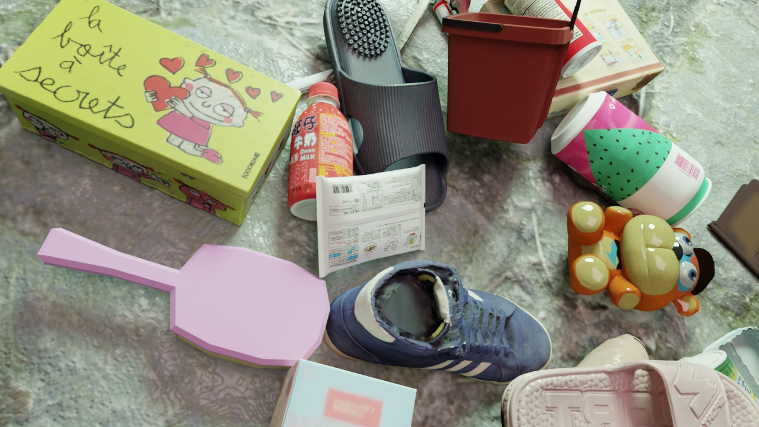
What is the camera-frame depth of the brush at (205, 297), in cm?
45.1
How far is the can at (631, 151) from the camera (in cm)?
62.7
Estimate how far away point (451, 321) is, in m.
0.426
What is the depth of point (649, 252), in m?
0.529
